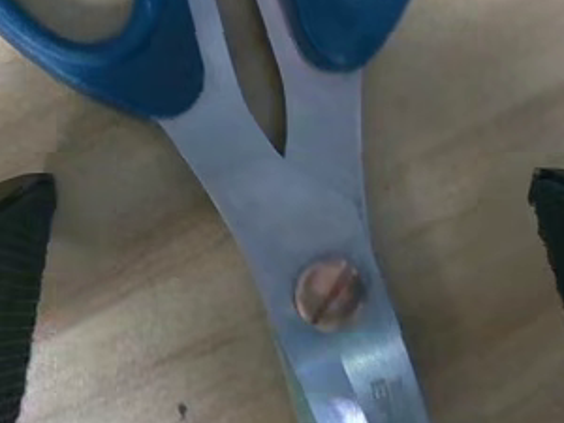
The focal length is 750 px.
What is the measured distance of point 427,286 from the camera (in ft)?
0.388

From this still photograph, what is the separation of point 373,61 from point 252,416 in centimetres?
5.7

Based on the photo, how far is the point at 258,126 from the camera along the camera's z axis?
0.101 m

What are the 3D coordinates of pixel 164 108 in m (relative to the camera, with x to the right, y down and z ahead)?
(-0.016, -0.014, 0.098)

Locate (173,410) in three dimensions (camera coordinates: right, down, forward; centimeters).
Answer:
(-1.6, 2.9, 11.3)

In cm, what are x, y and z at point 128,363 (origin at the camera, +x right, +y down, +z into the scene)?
(-2.3, 2.2, 11.0)

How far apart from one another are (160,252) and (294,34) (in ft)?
0.121

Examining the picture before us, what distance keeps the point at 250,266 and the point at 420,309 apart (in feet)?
0.102

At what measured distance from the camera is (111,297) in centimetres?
10.8

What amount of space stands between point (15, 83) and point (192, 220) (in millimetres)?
32

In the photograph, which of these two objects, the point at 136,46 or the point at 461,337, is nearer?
the point at 136,46

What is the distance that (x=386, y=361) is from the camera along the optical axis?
105 millimetres

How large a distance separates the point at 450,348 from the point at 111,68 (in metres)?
0.067

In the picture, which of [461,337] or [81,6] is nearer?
[81,6]

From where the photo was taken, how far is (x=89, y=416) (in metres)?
0.109

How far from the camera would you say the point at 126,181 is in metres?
0.106

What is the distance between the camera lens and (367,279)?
0.340ft

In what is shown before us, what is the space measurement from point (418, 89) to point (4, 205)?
0.064m

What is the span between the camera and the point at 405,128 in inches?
4.52

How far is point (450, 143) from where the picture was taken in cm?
11.7

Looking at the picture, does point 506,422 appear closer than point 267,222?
No
